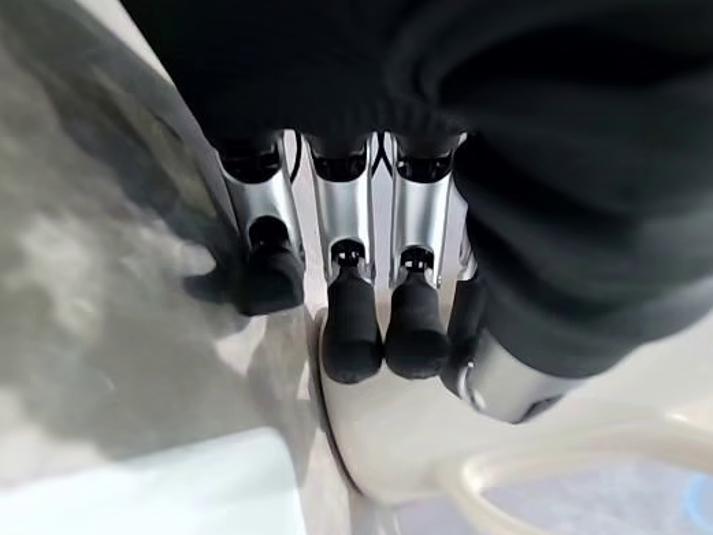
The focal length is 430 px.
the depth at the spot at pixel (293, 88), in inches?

3.1in

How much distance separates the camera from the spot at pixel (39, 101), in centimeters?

7.8cm

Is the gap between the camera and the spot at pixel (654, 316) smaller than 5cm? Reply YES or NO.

NO

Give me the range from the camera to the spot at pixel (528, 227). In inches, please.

2.4in

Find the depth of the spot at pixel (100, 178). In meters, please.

0.089m

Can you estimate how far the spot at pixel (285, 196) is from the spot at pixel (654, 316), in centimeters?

9.6cm

